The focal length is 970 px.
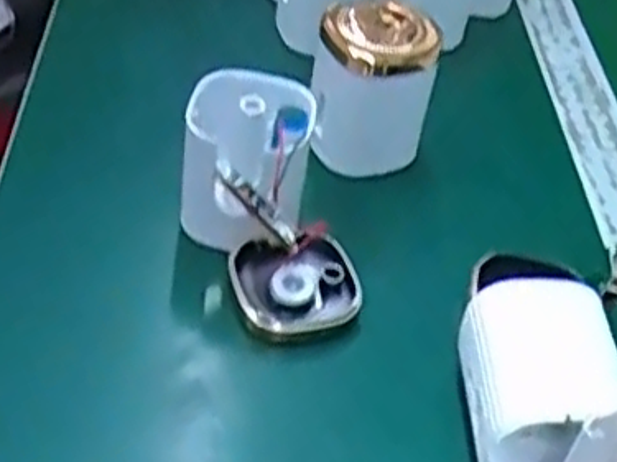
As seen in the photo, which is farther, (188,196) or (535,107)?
(535,107)

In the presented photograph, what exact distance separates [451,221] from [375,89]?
0.083m

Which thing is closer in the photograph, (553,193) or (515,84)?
(553,193)

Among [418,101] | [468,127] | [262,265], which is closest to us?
[262,265]

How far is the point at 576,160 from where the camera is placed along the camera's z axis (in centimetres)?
51.9

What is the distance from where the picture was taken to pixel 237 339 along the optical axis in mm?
426

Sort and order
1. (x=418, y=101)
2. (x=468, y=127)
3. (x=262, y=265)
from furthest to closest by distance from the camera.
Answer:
1. (x=468, y=127)
2. (x=418, y=101)
3. (x=262, y=265)

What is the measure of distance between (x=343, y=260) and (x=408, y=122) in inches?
3.64

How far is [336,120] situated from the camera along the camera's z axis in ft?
1.552

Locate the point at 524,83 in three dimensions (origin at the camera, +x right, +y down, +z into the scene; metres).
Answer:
(0.127, -0.087, 0.573)

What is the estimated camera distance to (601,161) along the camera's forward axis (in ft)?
1.733

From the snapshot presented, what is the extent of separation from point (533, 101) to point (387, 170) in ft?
0.392

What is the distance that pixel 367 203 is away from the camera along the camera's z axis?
49.9 cm

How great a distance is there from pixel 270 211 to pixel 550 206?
170 mm

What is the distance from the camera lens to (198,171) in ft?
1.416

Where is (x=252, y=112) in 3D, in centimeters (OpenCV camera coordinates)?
(-2.4, -5.1, 41.5)

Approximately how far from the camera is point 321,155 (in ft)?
1.573

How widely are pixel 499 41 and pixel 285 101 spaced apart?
22.7 cm

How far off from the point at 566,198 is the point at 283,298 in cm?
17.1

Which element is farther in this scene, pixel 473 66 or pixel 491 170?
pixel 473 66

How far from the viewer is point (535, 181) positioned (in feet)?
1.669

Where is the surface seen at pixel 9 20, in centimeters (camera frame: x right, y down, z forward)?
(-27.3, -19.2, 86.2)

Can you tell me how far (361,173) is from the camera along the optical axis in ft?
1.592
